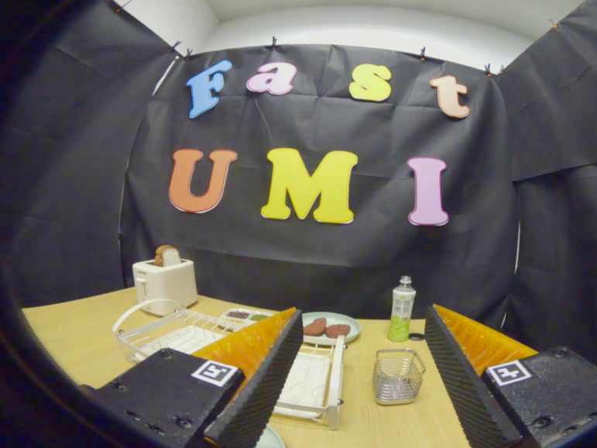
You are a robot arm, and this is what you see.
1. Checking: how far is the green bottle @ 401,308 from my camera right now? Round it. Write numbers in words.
Fifty-seven centimetres
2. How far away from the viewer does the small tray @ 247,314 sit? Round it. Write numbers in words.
Seventy-four centimetres
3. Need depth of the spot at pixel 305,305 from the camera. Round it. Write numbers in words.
Ninety centimetres
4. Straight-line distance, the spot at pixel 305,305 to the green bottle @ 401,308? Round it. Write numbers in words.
Forty-two centimetres
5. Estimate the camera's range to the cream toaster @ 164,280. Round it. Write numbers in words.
Sixty-three centimetres
